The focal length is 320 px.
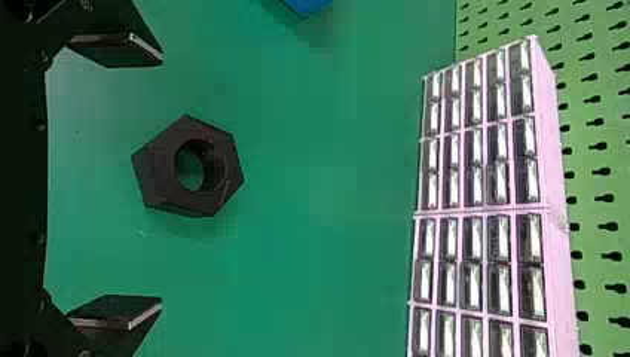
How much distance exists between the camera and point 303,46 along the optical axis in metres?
0.491

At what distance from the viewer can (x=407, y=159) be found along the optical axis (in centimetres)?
65.4

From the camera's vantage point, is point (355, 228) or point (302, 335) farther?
point (355, 228)

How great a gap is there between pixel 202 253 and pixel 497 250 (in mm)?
440

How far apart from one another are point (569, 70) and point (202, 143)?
75.0 cm

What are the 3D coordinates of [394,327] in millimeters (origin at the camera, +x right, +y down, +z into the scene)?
(136, 256, 557)

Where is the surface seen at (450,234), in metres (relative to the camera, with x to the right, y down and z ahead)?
(0.239, 0.094, 0.570)

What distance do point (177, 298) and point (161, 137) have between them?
163mm

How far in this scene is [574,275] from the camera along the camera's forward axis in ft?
1.797

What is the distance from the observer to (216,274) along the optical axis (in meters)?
0.354

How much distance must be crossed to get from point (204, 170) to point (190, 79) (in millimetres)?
106

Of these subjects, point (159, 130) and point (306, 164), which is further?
point (306, 164)

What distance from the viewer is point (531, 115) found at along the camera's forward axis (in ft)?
1.765

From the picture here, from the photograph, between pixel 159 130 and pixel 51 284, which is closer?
pixel 51 284

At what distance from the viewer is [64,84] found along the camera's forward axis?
0.915ft

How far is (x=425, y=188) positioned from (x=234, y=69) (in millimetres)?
430

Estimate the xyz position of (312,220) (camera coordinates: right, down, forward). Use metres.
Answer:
(-0.005, 0.057, 0.462)

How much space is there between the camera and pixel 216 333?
0.346m

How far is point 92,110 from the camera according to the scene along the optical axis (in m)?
0.291

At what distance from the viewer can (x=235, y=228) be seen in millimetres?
378

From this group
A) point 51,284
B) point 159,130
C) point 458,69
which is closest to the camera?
point 51,284

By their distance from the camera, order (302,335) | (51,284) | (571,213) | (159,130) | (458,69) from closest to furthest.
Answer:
(51,284) < (159,130) < (302,335) < (571,213) < (458,69)

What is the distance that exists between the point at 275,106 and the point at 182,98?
0.423 ft
